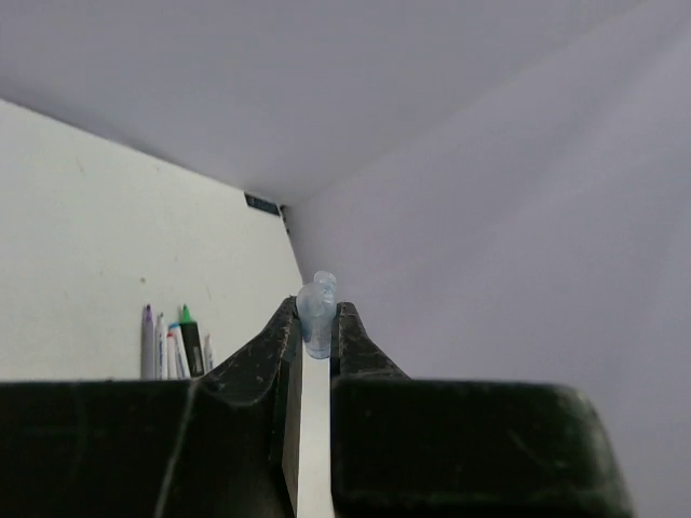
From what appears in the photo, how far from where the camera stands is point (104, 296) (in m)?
0.492

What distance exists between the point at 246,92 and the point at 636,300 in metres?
0.677

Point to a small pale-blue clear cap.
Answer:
[316,311]

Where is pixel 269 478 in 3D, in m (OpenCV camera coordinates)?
(-0.011, 0.033, 0.065)

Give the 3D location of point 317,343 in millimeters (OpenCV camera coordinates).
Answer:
(-6, 23, 124)

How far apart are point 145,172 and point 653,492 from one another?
0.903 m

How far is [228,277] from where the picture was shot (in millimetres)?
696

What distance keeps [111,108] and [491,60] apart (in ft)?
1.963

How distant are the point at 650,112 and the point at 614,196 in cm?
14.1

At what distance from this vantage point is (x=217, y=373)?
8.3 centimetres

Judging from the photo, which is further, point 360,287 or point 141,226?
point 360,287

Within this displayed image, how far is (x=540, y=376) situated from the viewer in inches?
28.24

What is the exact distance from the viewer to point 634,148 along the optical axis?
0.676 metres

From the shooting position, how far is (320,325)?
12.3 cm

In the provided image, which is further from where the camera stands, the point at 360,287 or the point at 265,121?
the point at 360,287

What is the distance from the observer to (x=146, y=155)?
65.5 centimetres

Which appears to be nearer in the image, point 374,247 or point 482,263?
point 482,263

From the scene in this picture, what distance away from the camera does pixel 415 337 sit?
83.0 centimetres
